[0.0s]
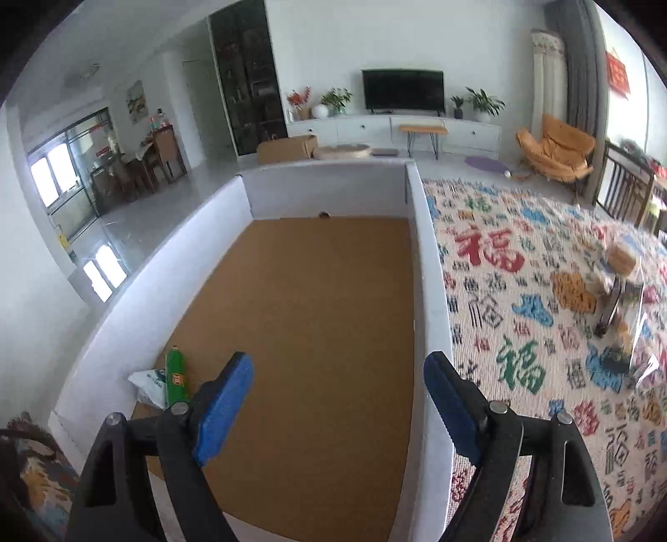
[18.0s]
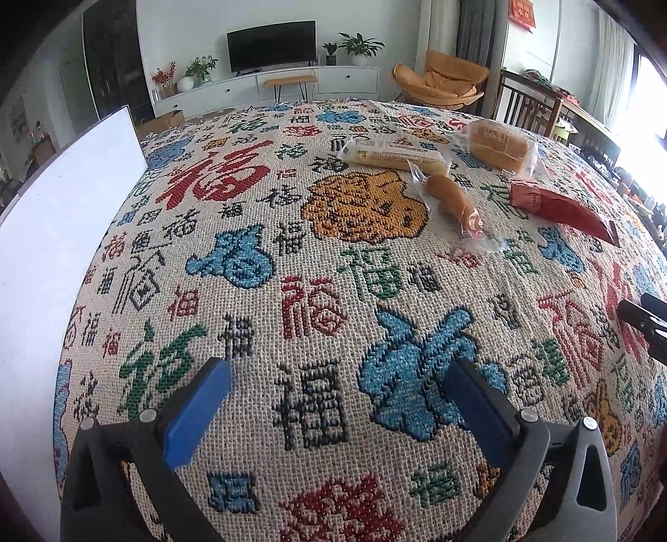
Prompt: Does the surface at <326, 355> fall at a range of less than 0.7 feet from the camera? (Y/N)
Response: Y.

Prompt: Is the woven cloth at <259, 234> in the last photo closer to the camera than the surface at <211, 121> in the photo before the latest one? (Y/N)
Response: Y.

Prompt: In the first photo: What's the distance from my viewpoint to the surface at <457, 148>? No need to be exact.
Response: 7 feet.

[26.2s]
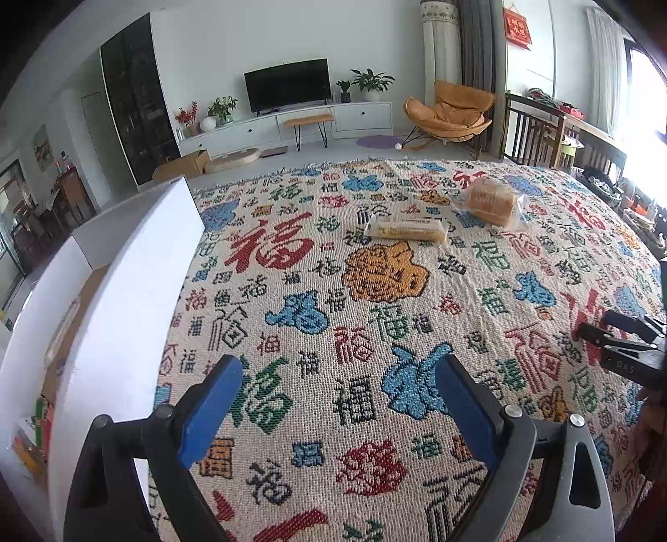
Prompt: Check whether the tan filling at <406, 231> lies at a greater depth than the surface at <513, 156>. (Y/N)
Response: N.

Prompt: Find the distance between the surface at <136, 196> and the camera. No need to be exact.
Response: 1 foot.

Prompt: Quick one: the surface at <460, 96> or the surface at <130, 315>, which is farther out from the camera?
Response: The surface at <460, 96>.

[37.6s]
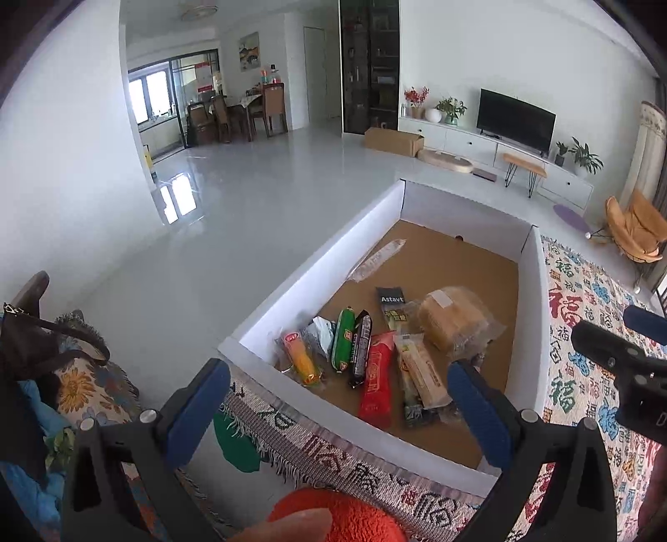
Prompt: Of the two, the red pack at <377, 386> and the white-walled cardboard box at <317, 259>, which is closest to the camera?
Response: The red pack.

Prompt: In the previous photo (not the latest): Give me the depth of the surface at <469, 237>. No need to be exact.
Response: 1 foot.

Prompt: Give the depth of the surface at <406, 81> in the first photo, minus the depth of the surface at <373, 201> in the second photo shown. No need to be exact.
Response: 6 feet.

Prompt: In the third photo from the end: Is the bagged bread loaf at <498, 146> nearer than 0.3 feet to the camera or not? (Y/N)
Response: N.

